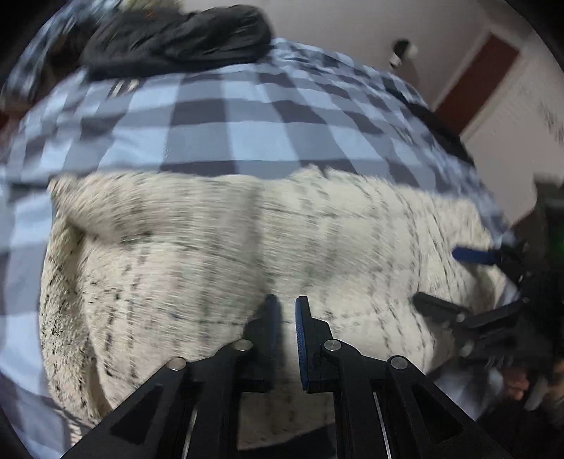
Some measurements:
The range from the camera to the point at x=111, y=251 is 0.114 metres.
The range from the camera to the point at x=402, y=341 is 0.137 metres.
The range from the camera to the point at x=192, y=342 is 0.101 metres.
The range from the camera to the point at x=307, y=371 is 0.068 metres.
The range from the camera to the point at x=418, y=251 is 0.167 metres.
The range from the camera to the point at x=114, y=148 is 0.180 metres.
